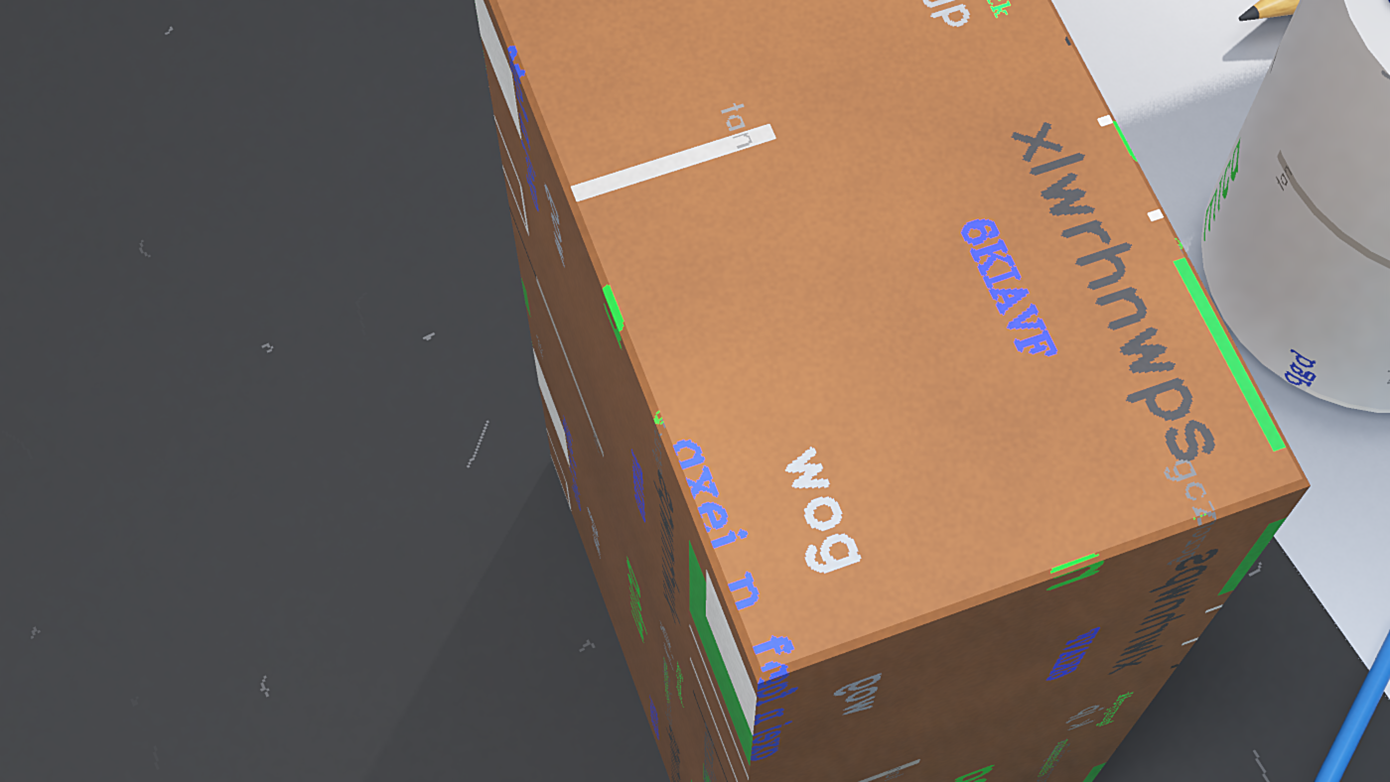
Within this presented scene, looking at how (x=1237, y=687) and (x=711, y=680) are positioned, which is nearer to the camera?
(x=711, y=680)

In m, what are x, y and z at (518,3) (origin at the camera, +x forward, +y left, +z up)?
(0.240, 0.021, 0.046)

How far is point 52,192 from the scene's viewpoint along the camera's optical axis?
1.371 feet

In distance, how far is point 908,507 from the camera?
21.3 cm

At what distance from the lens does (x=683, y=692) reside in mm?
286

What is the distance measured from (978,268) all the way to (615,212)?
0.041 metres

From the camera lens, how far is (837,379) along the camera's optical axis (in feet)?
0.720

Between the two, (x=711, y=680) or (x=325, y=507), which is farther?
(x=325, y=507)

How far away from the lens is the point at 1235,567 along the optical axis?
236 mm

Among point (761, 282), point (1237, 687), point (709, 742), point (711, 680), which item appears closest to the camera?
point (761, 282)

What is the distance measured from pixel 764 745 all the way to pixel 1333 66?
163 millimetres

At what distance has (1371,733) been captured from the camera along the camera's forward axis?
37.0 centimetres

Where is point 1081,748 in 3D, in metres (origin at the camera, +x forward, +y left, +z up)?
(0.304, -0.058, -0.054)

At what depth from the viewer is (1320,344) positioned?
375 mm

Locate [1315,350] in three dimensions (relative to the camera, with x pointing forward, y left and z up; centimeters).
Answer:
(37.8, -11.6, 0.8)

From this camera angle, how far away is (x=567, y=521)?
387mm

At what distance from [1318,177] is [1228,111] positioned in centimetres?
8.6

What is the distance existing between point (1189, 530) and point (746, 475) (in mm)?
47

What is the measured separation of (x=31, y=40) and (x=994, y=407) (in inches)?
11.33

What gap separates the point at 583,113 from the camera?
0.234 m

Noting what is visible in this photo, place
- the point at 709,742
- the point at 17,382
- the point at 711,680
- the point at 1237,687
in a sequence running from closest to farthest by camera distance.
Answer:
the point at 711,680
the point at 709,742
the point at 1237,687
the point at 17,382

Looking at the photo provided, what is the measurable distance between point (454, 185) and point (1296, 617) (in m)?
0.188
